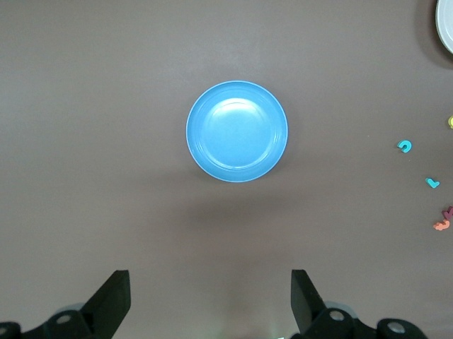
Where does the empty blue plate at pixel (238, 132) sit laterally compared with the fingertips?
Right: 2.9 cm

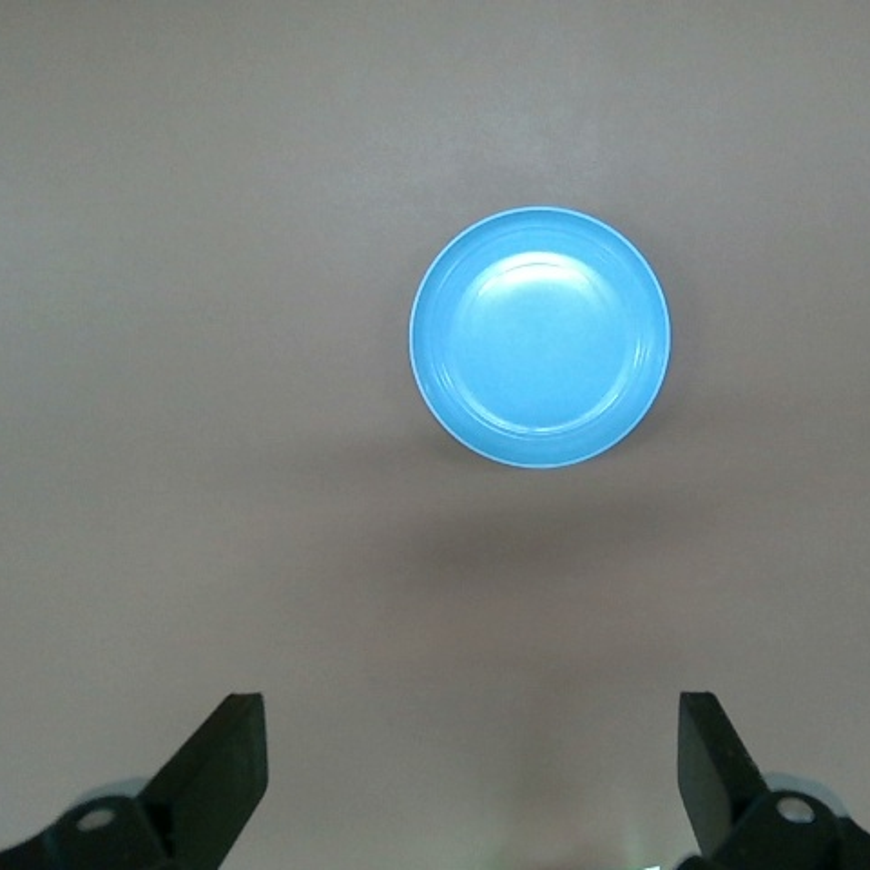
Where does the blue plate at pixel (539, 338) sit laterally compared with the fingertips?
Right: 2.6 cm

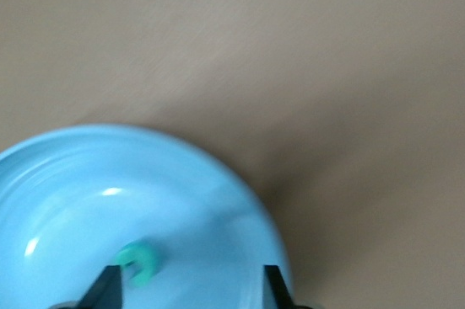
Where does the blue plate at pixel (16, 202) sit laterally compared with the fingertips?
Left: 10.1 cm

